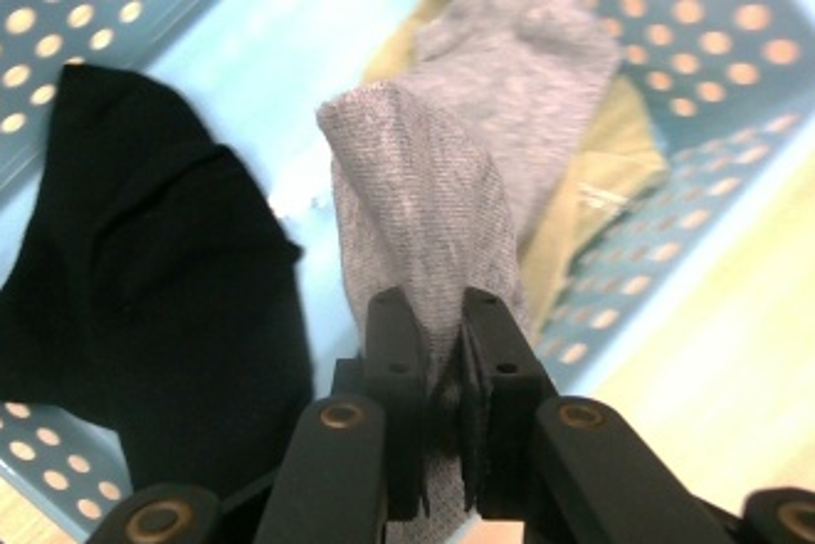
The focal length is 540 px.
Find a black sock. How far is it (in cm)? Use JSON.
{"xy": [139, 297], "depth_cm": 20.5}
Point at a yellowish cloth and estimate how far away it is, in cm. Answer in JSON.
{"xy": [601, 161], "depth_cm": 21.2}
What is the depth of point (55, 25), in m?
0.180
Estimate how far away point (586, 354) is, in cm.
16.4
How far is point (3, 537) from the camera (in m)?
0.213
